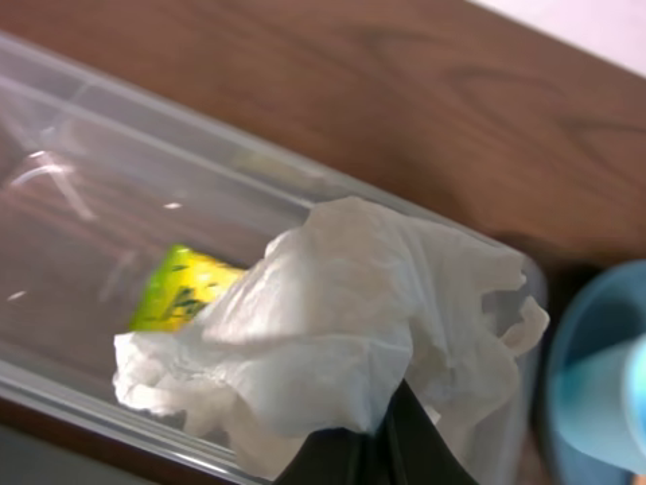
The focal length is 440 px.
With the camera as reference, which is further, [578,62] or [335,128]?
[578,62]

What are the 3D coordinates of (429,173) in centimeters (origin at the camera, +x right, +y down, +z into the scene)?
(8.3, -5.3, 33.1)

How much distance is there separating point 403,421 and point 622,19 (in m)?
0.450

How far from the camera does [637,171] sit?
35.6 centimetres

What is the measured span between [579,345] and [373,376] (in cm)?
24.5

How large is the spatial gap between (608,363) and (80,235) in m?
0.315

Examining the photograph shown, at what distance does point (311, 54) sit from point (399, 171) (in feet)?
0.409

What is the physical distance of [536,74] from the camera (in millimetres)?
381

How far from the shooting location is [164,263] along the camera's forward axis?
0.280 m

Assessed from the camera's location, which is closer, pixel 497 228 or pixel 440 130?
pixel 497 228

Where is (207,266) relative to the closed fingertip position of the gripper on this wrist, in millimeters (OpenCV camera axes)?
(-80, -19, 185)

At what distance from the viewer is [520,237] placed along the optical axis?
318 mm

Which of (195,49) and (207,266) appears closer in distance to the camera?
(207,266)

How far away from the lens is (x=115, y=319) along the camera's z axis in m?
0.267

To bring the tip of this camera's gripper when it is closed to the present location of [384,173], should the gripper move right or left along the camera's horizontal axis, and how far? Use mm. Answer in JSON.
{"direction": "right", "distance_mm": 37}

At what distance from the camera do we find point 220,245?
0.948ft

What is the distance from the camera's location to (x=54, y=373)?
25.4 centimetres

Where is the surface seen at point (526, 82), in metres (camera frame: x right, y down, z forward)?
(0.184, -0.144, 0.377)

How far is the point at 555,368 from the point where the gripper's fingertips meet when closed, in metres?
0.193

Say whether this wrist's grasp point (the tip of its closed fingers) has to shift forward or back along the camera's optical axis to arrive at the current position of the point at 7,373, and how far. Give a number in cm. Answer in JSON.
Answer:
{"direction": "forward", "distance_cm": 7.3}

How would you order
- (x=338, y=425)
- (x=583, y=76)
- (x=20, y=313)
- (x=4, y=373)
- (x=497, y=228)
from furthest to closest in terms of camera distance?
(x=583, y=76)
(x=497, y=228)
(x=20, y=313)
(x=4, y=373)
(x=338, y=425)

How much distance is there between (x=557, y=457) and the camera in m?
0.231

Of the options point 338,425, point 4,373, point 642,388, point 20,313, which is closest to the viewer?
point 338,425

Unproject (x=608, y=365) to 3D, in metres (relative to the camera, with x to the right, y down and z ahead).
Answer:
(0.153, 0.066, 0.218)

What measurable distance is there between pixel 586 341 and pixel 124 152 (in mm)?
311

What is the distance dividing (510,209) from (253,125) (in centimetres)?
20.5

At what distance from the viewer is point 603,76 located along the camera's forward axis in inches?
15.44
